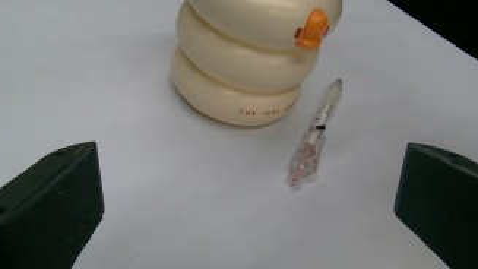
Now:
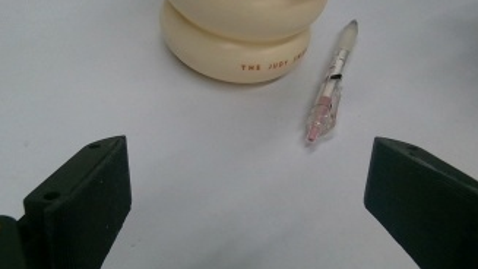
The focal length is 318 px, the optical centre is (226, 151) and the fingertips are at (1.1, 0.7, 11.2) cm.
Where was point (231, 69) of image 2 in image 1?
[230, 112]
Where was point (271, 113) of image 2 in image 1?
[261, 153]
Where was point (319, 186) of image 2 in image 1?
[300, 221]
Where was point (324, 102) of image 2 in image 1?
[308, 148]
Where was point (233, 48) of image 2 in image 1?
[232, 94]
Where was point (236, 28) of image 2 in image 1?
[237, 78]
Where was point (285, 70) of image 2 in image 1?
[277, 118]
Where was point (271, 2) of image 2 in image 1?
[268, 60]
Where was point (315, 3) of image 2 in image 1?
[305, 66]
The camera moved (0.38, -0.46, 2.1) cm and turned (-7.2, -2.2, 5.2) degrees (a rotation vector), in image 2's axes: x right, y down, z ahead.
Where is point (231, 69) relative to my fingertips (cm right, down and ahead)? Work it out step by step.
In image 1: (230, 112)
Lens distortion: small
Without the rotation = (230, 112) rotated by (7.2, 2.2, -5.2) degrees = (237, 70)
Disparity in x = 237 - 231 = 6 px, too small to triangulate
Estimated depth ≈ 18.8 cm
Right of the camera = (x - centre x) · depth / focal length = (231 - 226) · 18.8 / 318 = 0.3 cm
Down from the camera = (y - centre y) · depth / focal length = (69 - 151) · 18.8 / 318 = -4.8 cm
From the fingertips = (right, down, depth) - fingertips = (0.3, -4.8, 18.8) - (1.1, 0.7, 11.2) = (-0.8, -5.5, 7.6) cm
Would closing now pinch that exact spot? no
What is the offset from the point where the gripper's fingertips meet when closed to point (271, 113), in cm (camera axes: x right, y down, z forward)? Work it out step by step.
In image 1: (261, 153)
Lens distortion: small
Without the rotation = (261, 153) rotated by (7.2, 2.2, -5.2) degrees = (272, 109)
Disparity in y = 109 - 113 = -4 px, too small to triangulate
Estimated depth ≈ 19.6 cm
Right of the camera = (x - centre x) · depth / focal length = (271 - 226) · 19.6 / 318 = 2.8 cm
Down from the camera = (y - centre y) · depth / focal length = (113 - 151) · 19.6 / 318 = -2.3 cm
From the fingertips = (right, down, depth) - fingertips = (2.8, -2.3, 19.6) - (1.1, 0.7, 11.2) = (1.7, -3.0, 8.4) cm
Would closing now pinch that exact spot? no
